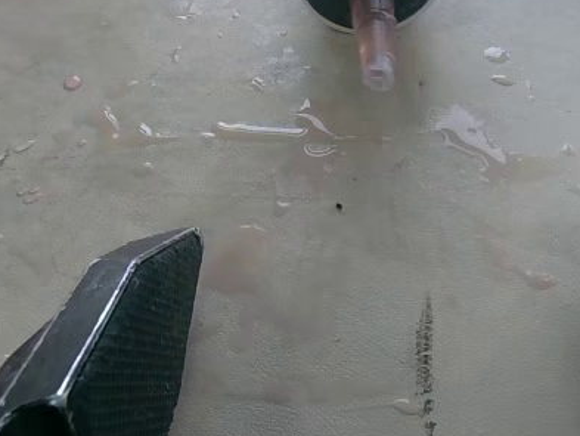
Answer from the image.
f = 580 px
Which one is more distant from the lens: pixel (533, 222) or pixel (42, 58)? pixel (42, 58)
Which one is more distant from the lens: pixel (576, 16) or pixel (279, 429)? pixel (576, 16)
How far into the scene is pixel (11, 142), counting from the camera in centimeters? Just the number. 14.0
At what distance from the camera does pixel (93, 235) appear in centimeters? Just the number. 12.4
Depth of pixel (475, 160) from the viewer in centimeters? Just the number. 12.1
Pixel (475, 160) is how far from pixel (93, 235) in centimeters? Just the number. 8.2
